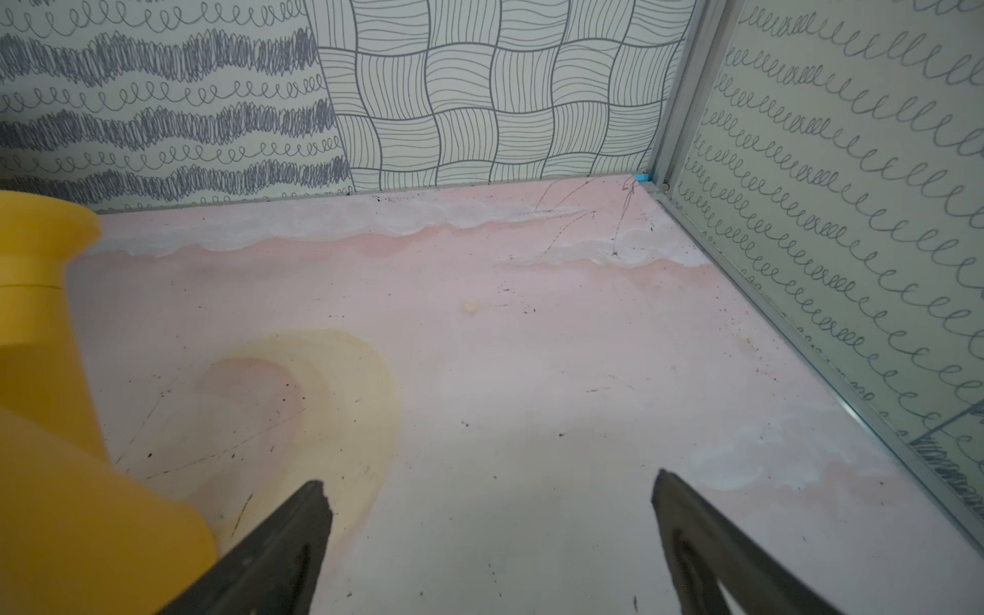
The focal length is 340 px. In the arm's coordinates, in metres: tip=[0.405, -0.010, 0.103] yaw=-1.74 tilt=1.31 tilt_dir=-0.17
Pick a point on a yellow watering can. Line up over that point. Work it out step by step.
Yellow watering can: pixel (104, 549)
Where the gripper would land: (487, 581)
Gap right in the picture ≈ -0.120 m
Gap up in the picture ≈ -0.006 m (measured in the arm's xy plane; from this camera angle, the point appears above the landing spot)
Picture right, in the arm's axes = (cos(yaw), sin(yaw)) = (cos(-1.74), sin(-1.74)) = (-0.168, -0.986)
Picture up, in the arm's axes = (-sin(yaw), cos(yaw)) = (0.986, -0.168)
Move = gap right × picture right + gap up × picture up = -0.120 × (-0.168, -0.986) + (-0.006) × (0.986, -0.168) = (0.014, 0.119) m
New position = tip + move = (0.405, -0.010) + (0.014, 0.119) = (0.419, 0.109) m
Length of the move = √(0.014² + 0.119²) = 0.120 m
Lined up already (within 0.02 m)? 0.120 ≥ 0.02, so no
